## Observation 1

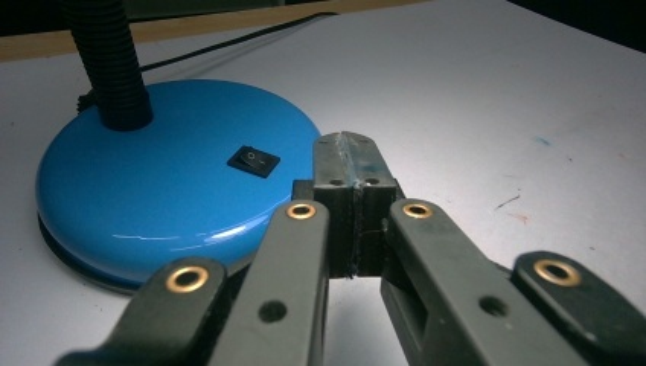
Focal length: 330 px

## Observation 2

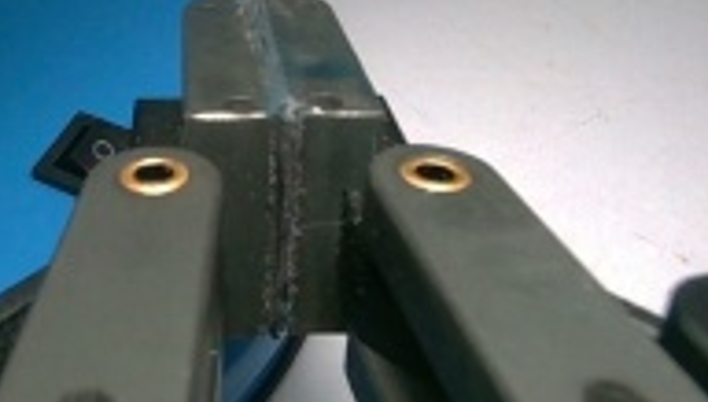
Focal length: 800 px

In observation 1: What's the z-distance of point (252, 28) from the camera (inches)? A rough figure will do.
about 13 inches
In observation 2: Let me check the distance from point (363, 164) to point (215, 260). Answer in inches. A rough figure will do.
about 1 inch
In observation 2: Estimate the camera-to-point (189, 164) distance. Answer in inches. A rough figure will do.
about 3 inches
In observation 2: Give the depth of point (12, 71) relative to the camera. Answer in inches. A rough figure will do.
about 5 inches
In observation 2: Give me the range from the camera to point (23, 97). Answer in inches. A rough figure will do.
about 5 inches
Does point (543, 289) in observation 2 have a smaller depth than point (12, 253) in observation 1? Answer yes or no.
yes
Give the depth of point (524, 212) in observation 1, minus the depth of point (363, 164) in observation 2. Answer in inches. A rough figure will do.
4 inches
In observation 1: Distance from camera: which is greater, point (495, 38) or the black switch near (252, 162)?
point (495, 38)
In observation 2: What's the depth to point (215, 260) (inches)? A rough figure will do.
about 3 inches
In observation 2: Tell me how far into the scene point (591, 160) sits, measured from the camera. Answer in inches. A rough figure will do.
about 7 inches
